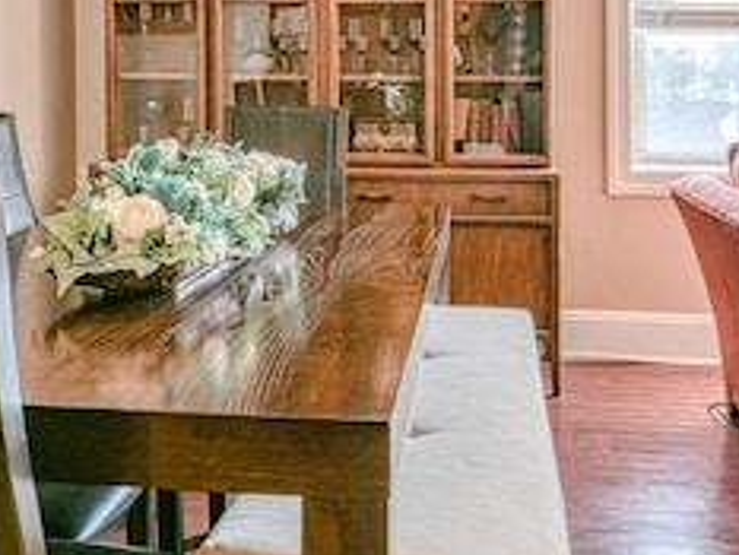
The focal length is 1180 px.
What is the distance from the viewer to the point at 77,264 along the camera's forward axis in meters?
1.74

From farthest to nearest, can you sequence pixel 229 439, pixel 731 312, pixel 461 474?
pixel 731 312 → pixel 461 474 → pixel 229 439

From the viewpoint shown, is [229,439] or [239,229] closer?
[229,439]

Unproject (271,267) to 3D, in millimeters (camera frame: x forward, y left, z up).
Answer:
(2184, 185, 20)

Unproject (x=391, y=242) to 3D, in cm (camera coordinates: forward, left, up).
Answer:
(246, -4, 8)

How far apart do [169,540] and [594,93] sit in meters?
2.91

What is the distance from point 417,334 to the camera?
165 cm

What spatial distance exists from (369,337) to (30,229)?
1364 mm

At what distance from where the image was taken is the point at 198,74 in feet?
14.4

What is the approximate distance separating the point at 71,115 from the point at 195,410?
3679mm

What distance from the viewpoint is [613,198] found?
4768 mm

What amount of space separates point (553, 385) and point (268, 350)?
2.86m

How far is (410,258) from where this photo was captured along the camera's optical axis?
7.44ft

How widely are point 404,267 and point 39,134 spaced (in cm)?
262

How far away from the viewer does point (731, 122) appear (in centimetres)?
479

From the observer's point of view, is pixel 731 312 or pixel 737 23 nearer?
pixel 731 312

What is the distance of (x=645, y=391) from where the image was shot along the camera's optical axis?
171 inches

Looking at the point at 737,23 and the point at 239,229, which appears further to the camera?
the point at 737,23

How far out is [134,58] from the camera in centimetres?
447

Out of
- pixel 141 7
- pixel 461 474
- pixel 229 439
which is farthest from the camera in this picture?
pixel 141 7

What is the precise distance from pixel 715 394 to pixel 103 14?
2.64 m

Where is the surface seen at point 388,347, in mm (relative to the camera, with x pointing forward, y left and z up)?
(1544, -21, -87)

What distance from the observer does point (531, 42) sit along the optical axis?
4417 millimetres
